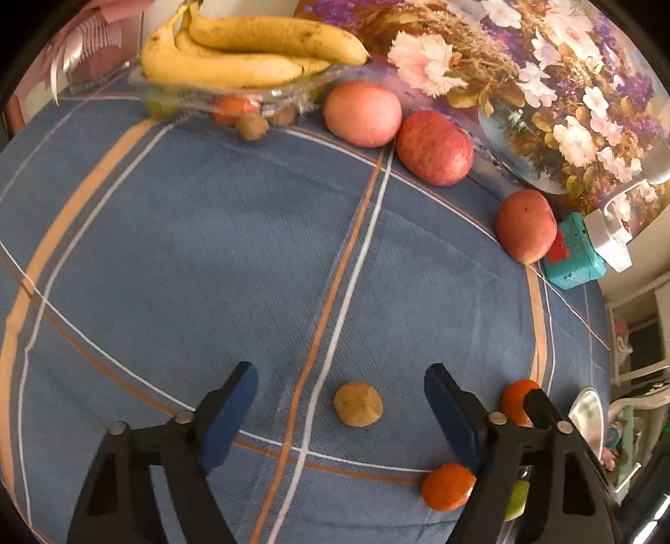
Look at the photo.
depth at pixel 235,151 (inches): 6.7
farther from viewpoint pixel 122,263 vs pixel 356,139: pixel 356,139
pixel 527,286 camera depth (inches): 9.0
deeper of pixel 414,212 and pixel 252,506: pixel 414,212
